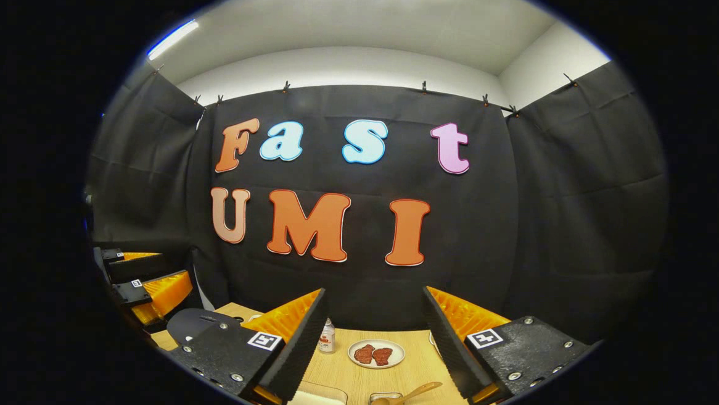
Prompt: In this picture, how far from the camera is the spot at (318, 225)?
A. 31.7 inches
B. 7.7 inches
C. 15.6 inches
D. 64.3 inches
Response: A

Prompt: Which object has the greater depth, the spot at (415, 58) or the spot at (452, 150)?
A. the spot at (452, 150)
B. the spot at (415, 58)
Response: B

Prompt: Of the two, the spot at (518, 305) and the spot at (299, 71), which is closest to the camera?
A. the spot at (518, 305)
B. the spot at (299, 71)
Response: A

